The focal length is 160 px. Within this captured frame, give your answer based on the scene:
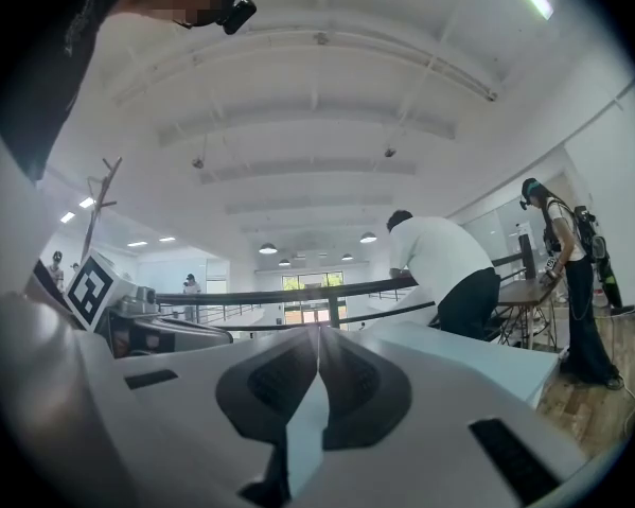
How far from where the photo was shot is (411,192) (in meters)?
3.846

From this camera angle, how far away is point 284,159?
309.6cm

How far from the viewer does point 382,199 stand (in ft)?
15.315

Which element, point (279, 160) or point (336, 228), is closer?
point (279, 160)

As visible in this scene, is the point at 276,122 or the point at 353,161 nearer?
the point at 276,122

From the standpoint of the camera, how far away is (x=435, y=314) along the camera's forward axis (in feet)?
8.221

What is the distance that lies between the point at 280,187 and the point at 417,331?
415.4 centimetres

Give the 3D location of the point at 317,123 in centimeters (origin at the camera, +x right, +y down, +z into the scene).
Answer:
(-1.5, -223.6, 229.4)

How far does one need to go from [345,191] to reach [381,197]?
1263 mm

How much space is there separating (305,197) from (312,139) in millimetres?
1921

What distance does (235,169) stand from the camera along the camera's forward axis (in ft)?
10.232

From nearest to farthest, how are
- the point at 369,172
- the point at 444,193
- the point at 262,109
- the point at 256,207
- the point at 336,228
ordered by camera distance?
1. the point at 262,109
2. the point at 444,193
3. the point at 369,172
4. the point at 256,207
5. the point at 336,228

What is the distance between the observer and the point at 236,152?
105.12 inches

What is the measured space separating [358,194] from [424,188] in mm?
1837

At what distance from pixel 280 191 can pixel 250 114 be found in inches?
87.30

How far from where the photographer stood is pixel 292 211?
4.806m

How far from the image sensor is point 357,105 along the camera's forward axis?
193.9cm

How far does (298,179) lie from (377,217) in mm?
3310

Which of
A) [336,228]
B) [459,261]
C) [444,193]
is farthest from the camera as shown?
[336,228]

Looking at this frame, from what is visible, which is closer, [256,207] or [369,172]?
[369,172]

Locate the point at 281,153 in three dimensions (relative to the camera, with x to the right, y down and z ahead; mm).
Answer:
(-749, -2053, 2920)

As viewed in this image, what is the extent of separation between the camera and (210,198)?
3.838 m

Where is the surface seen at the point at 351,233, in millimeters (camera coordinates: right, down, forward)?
(1325, -788, 6157)
